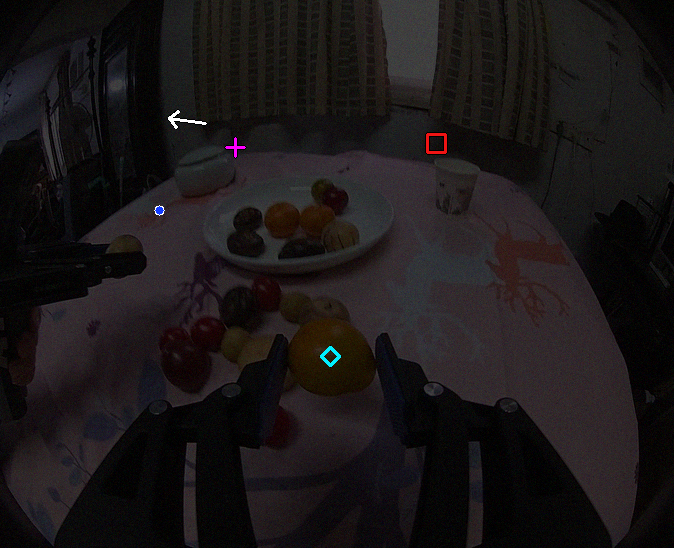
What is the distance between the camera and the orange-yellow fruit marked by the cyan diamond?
I'd estimate 11 cm.
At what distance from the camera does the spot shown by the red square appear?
Approximately 87 cm.
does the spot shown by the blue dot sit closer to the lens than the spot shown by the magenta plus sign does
Yes.
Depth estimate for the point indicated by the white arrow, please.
I'd say 109 cm.
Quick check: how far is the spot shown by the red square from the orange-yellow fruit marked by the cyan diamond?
103 cm or so.
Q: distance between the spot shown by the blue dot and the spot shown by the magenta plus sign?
~87 cm
